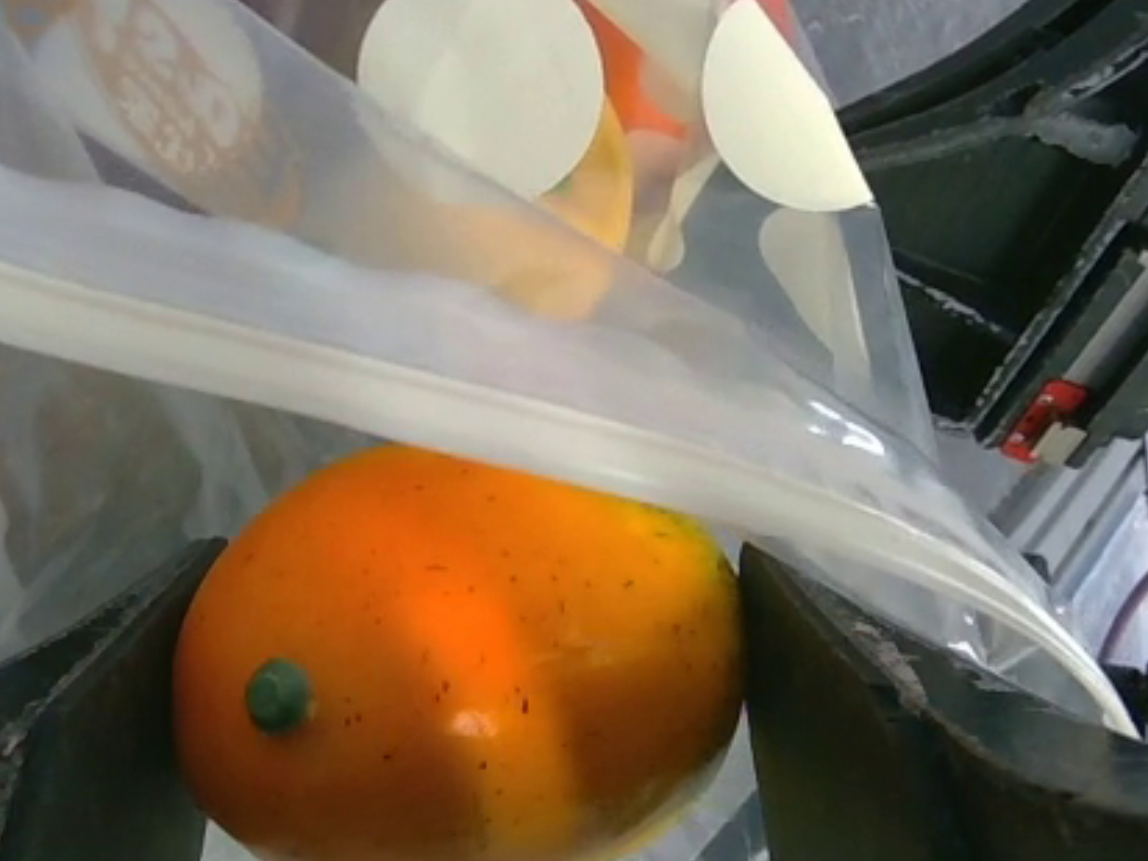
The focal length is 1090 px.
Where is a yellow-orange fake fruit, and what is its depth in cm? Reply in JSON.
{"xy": [462, 673], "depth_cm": 10.4}
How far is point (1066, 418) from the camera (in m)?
0.21
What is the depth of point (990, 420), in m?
0.21
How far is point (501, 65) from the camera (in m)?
0.14
